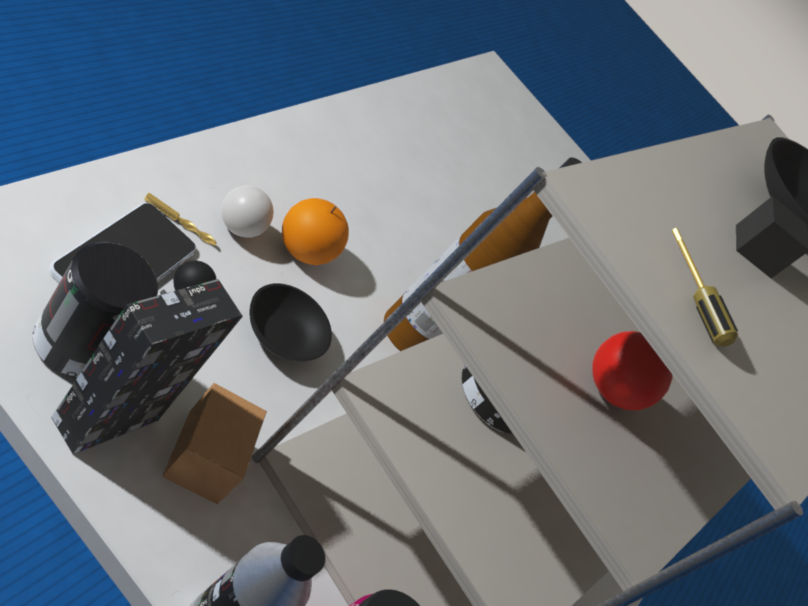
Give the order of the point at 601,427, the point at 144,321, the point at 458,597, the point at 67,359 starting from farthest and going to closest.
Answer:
the point at 458,597 → the point at 67,359 → the point at 601,427 → the point at 144,321

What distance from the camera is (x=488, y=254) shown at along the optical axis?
3.282 ft

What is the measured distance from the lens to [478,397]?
881 mm

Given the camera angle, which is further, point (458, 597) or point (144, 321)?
point (458, 597)

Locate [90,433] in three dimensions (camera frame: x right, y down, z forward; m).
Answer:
(-0.256, 0.107, 0.788)

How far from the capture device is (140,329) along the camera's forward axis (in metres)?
0.70

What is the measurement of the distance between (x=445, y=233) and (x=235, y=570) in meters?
0.67

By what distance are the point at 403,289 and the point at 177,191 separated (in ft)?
0.97

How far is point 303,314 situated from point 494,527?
13.30 inches

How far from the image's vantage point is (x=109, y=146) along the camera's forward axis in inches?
92.25

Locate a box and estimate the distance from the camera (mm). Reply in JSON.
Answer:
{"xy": [215, 444], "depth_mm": 829}

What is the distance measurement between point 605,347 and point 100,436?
16.70 inches

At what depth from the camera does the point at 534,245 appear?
100.0 cm

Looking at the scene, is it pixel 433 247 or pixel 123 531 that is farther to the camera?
pixel 433 247

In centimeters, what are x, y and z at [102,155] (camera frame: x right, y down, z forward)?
(-72.1, -35.2, 231.3)

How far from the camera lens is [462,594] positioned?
0.94 meters

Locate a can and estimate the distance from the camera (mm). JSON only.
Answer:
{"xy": [90, 304], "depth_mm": 777}

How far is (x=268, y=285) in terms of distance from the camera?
3.329 feet

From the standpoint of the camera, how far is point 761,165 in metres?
0.89
